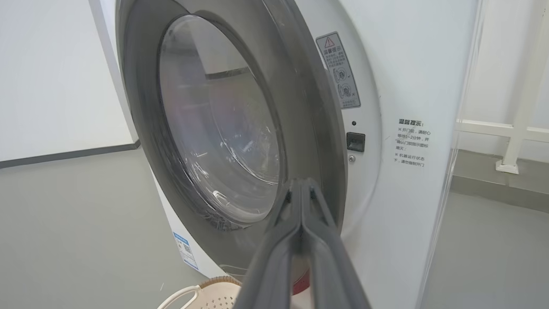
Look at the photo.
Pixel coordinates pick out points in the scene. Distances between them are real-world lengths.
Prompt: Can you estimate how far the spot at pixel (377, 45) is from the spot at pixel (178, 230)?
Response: About 0.67m.

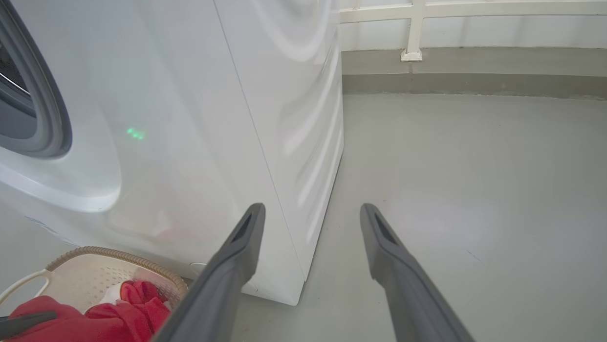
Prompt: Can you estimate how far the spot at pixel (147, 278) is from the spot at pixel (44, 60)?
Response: About 0.35m.

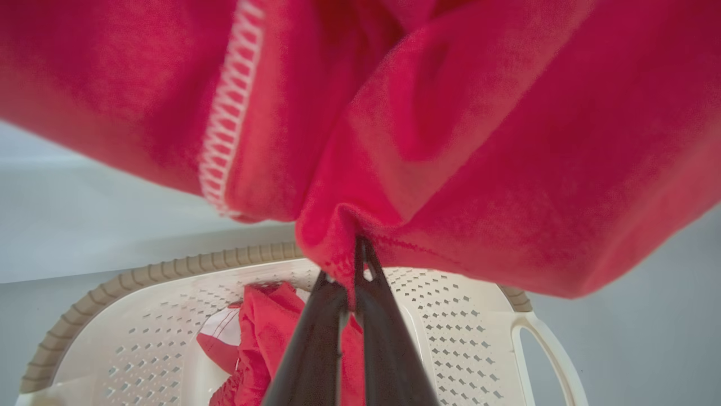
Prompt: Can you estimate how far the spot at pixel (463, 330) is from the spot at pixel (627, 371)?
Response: About 0.44m.

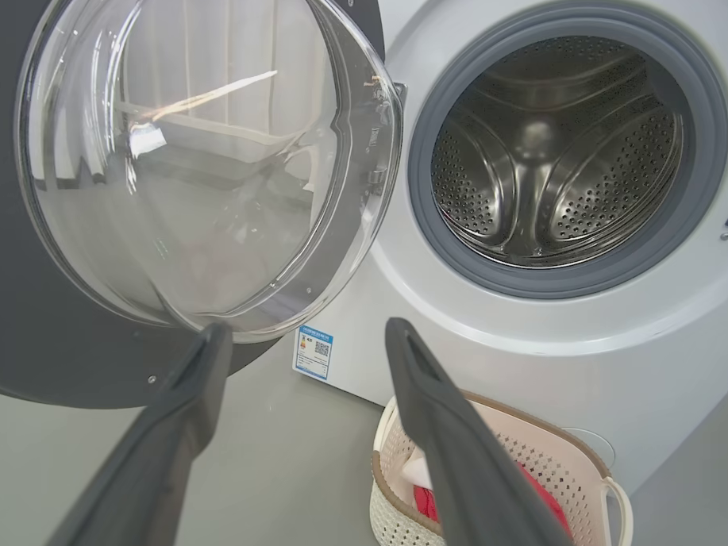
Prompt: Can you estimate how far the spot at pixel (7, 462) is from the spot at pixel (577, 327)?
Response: About 0.83m.

